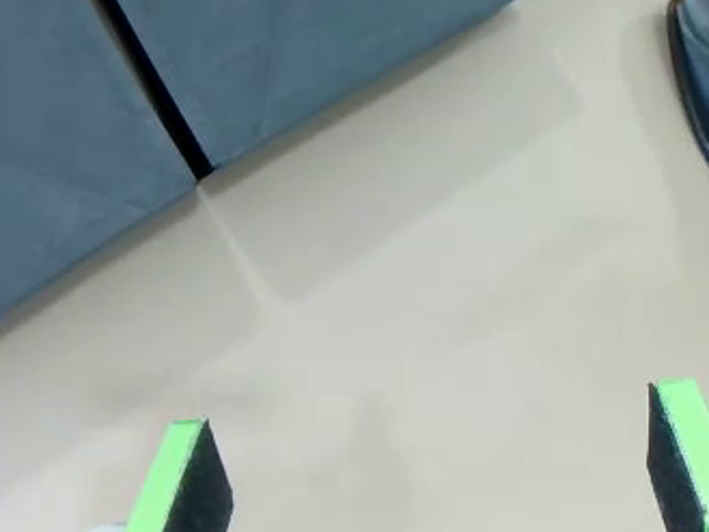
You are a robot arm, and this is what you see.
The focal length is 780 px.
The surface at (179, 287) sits 40 centimetres from the camera.
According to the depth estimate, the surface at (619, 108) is 46 centimetres from the camera.
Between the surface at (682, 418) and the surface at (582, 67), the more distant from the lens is the surface at (582, 67).
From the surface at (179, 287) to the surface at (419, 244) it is 13 centimetres.
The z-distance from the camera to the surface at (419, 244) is 42 centimetres.
